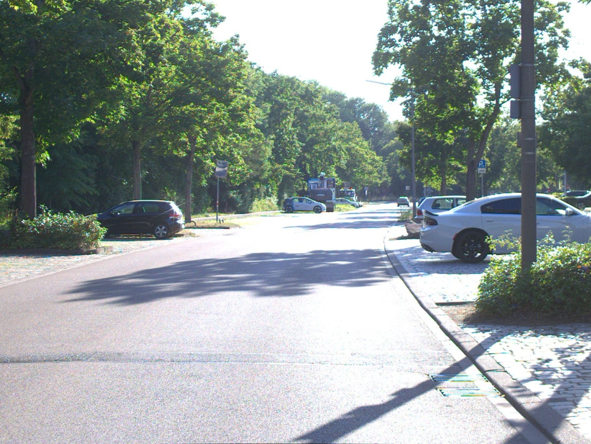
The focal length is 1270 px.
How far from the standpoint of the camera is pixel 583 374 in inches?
437

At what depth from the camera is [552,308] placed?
49.7 feet

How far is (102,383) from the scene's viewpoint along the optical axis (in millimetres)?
10808

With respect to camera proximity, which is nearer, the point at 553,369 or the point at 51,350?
the point at 553,369

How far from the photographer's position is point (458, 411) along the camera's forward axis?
9.66 metres

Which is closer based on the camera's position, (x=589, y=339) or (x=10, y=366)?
(x=10, y=366)

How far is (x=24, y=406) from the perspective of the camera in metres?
9.57

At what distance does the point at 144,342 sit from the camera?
13751 mm

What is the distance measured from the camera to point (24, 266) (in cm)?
2910

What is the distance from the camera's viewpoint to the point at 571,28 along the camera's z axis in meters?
44.1

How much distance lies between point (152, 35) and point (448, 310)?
2316 centimetres

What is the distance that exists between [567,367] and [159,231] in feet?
124

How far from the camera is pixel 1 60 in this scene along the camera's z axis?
132 ft

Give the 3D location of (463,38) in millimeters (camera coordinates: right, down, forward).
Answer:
(5603, -6073, 42248)

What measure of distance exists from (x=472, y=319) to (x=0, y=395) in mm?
7469

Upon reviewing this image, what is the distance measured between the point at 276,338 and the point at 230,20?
37.7 metres

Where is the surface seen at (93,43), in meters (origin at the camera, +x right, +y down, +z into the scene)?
(-5.21, -4.58, 32.55)

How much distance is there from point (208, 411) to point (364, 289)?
12.2 m

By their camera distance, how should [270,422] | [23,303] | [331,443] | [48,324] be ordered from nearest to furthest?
[331,443], [270,422], [48,324], [23,303]

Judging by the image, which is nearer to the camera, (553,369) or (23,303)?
(553,369)

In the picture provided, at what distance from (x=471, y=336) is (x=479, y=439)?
5.84 m

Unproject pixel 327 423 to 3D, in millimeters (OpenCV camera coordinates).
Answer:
(224, 1419, 9014)

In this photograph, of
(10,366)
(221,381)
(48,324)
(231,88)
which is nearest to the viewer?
(221,381)
